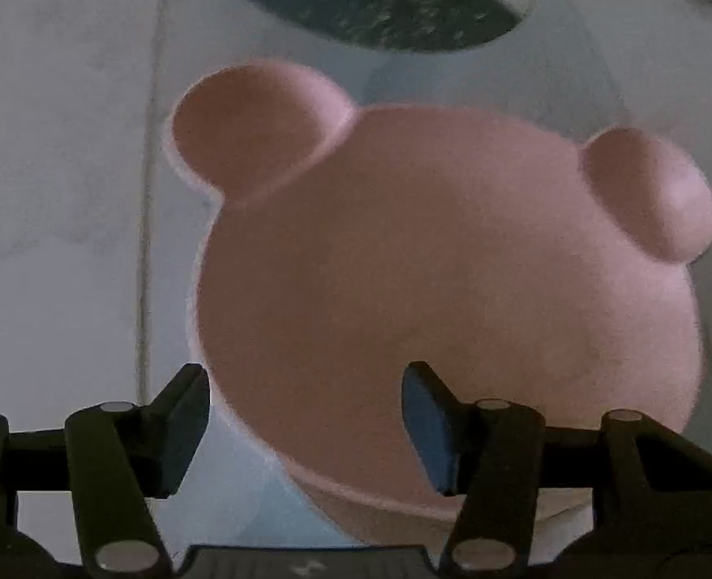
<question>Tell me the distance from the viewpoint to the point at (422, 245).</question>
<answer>25.1 cm.</answer>
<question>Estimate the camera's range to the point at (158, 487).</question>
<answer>9.9 cm.</answer>
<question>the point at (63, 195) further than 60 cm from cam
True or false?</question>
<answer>False.</answer>
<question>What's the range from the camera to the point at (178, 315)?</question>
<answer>25.6 cm.</answer>
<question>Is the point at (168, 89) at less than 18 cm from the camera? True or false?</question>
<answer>False.</answer>
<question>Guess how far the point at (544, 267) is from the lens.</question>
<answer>25.5 cm.</answer>
